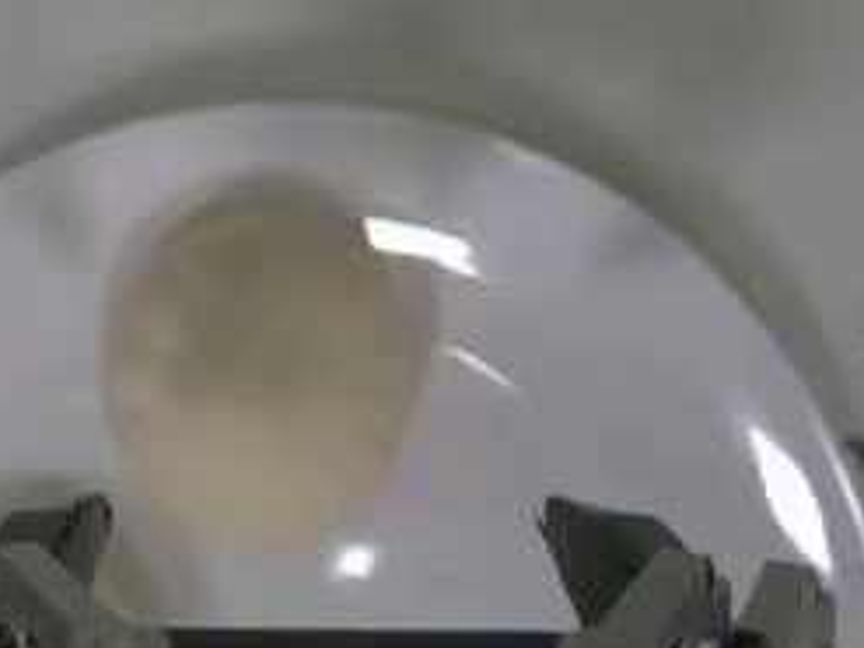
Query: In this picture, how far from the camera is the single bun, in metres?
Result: 0.302 m
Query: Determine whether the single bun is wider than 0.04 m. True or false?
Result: true
